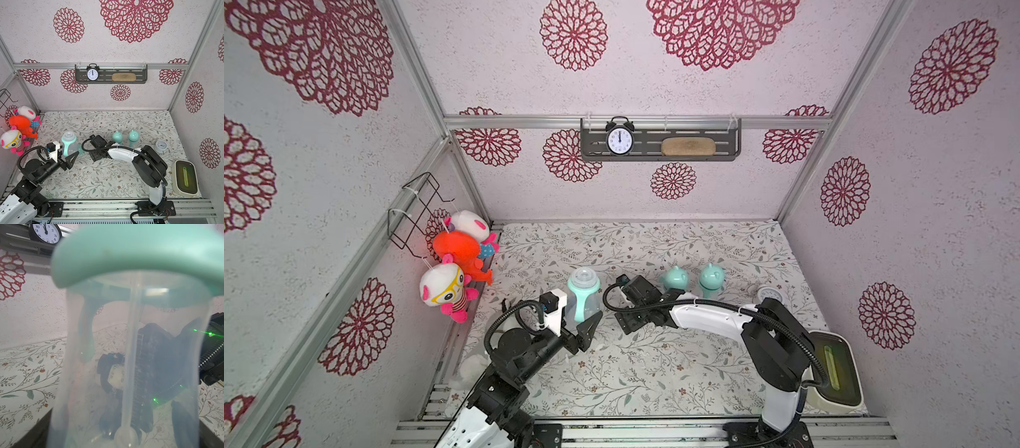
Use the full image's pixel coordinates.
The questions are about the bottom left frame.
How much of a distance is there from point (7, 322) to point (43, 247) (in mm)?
306

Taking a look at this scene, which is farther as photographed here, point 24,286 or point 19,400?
point 24,286

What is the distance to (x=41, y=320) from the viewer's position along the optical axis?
22.93 inches

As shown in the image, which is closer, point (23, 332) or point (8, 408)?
point (8, 408)

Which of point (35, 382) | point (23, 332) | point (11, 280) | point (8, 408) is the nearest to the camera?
point (8, 408)

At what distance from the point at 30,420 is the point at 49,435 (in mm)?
329

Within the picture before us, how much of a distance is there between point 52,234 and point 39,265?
0.447 ft

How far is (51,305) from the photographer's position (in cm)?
58.2

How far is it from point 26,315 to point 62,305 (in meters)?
0.147

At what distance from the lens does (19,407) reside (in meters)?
0.345

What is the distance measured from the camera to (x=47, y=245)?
1.283 ft

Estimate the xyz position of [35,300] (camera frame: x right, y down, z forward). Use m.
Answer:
(-0.308, -0.134, 0.539)

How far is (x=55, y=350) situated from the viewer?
54.0cm

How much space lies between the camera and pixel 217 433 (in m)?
0.333

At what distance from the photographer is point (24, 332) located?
562mm

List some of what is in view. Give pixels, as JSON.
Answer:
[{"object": "bottle", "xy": [132, 344]}]

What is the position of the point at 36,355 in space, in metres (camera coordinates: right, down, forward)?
(-0.284, 0.070, 0.504)

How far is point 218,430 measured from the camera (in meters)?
0.338
